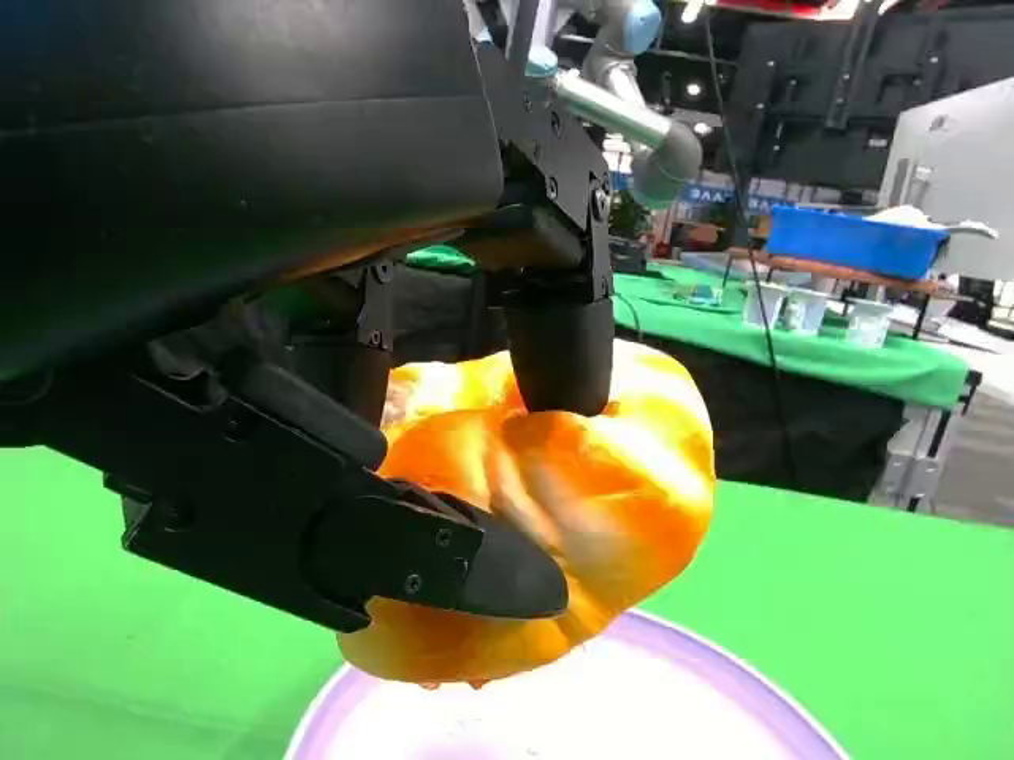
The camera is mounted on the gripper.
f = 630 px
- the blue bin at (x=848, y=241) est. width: 7.5 cm.
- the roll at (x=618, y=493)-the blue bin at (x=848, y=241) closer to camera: The roll.
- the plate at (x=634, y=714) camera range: 25.8 cm.
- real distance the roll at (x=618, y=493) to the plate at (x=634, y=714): 16.7 cm.
